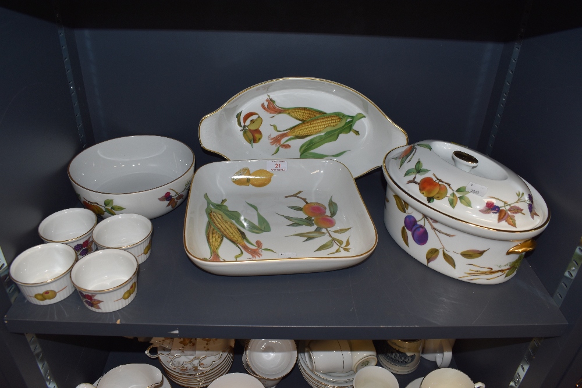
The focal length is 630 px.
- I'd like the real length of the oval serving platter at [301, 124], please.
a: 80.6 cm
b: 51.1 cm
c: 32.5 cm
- c
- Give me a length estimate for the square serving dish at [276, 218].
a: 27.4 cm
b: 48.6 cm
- a
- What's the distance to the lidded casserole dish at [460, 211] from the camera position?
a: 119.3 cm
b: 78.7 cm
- b
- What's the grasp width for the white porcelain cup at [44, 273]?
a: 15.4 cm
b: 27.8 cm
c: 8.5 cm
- c
